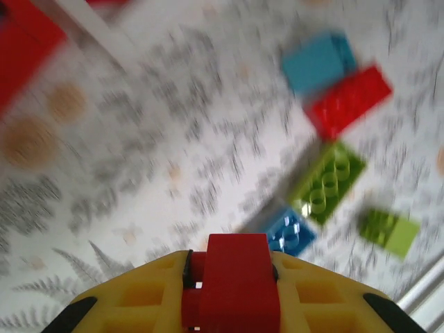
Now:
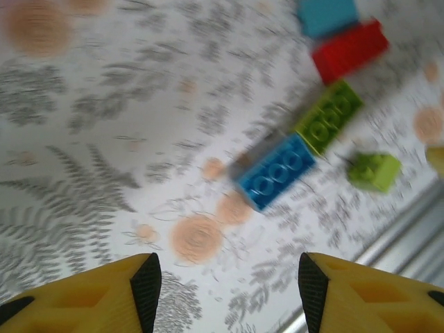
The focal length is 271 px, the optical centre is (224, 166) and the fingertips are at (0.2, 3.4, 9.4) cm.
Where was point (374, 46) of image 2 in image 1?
[377, 91]
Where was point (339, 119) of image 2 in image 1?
[338, 185]
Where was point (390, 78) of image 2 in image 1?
[404, 116]
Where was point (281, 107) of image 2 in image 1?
[276, 172]
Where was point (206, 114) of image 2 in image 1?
[197, 193]
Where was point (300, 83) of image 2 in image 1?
[295, 144]
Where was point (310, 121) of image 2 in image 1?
[307, 190]
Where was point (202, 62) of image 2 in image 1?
[187, 143]
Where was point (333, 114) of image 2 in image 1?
[333, 178]
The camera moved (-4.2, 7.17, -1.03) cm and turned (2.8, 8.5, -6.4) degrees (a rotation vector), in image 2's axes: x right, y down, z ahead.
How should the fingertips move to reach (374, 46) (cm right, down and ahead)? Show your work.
Match in image 1: (377, 91)
Lens distortion: small
With the camera's turn undone = (377, 91) rotated by (-2.8, -8.5, 6.4) degrees = (332, 124)
Parallax in y = 124 - 46 = 78 px
Pixels from centre = 124 - 166 = -42 px
Depth = (focal length × move down - pixels from centre × move ahead) / parallax = (271 × 7.17 - (-42) × (-1.03)) / 78 = (1943.07 - 43.26) / 78 = 1899.81 / 78 = 24.4 cm
Right of the camera ≈ 13.7 cm
Down from the camera ≈ -11.0 cm
From the fingertips = (right, down, depth) - fingertips = (13.7, -11.0, 24.4) - (0.2, 3.4, 9.4) = (13.5, -14.4, 15.0) cm
Would closing now pinch that exact spot? no
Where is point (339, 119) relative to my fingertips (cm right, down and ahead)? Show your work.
Match in image 1: (338, 185)
Lens distortion: small
With the camera's turn undone = (338, 185) rotated by (-2.8, -8.5, 6.4) degrees = (290, 207)
Parallax in y = 207 - 119 = 88 px
Pixels from centre = 207 - 166 = 41 px
Depth = (focal length × move down - pixels from centre × move ahead) / parallax = (271 × 7.17 - 41 × (-1.03)) / 88 = (1943.07 - (-42.23)) / 88 = 1985.3 / 88 = 22.6 cm
Right of the camera = (x - centre x) × depth / focal length = (339 - 224) × 22.6 / 271 = 9.6 cm
Down from the camera = (y - centre y) × depth / focal length = (119 - 166) × 22.6 / 271 = -3.9 cm
From the fingertips = (right, down, depth) - fingertips = (9.6, -3.9, 22.6) - (0.2, 3.4, 9.4) = (9.4, -7.3, 13.2) cm
Would closing now pinch that exact spot? no
